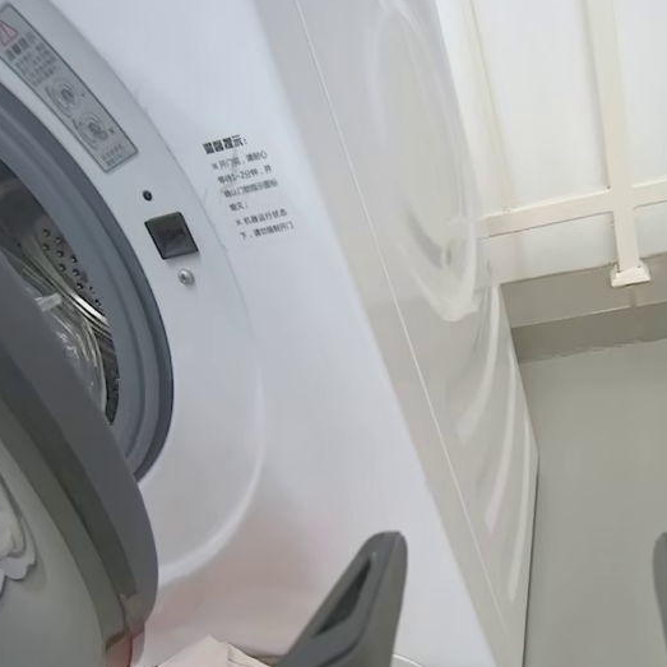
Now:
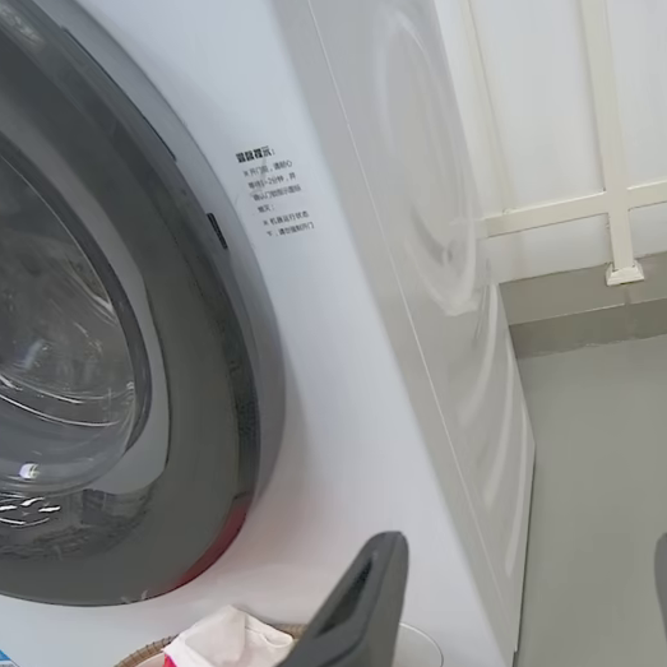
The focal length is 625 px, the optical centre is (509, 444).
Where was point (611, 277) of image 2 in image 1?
[616, 278]
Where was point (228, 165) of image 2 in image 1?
[195, 156]
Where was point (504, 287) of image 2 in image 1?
[505, 288]
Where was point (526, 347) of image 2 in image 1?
[528, 351]
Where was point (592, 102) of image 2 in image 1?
[595, 97]
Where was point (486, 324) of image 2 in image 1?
[487, 328]
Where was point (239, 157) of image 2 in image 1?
[206, 148]
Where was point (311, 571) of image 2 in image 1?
[298, 600]
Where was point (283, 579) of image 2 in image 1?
[268, 605]
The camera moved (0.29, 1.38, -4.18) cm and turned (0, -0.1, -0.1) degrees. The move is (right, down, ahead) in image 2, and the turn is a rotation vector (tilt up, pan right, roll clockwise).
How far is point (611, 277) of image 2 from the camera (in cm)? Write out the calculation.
Match in image 1: (616, 278)
Lens distortion: small
With the camera's turn undone = (616, 278) rotated by (0, 0.1, 0.1) degrees = (617, 278)
Shift in x = 617 - 611 = 6 px, too small to triangulate
Depth ≈ 125.7 cm
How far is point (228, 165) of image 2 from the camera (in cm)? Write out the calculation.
Match in image 1: (195, 156)
Lens distortion: small
With the camera's turn undone = (195, 156) rotated by (0, 0.1, 0.1) degrees = (197, 156)
Shift in x = 197 - 228 = -31 px
Pixels from centre = 197 - 509 = -312 px
Depth = (focal length × move right - pixels from centre × move ahead) / shift = (625 × 0.29 - (-312) × (-4.18)) / (-31) = (181.25 - 1304.16) / (-31) = -1122.91 / (-31) = 36.2 cm
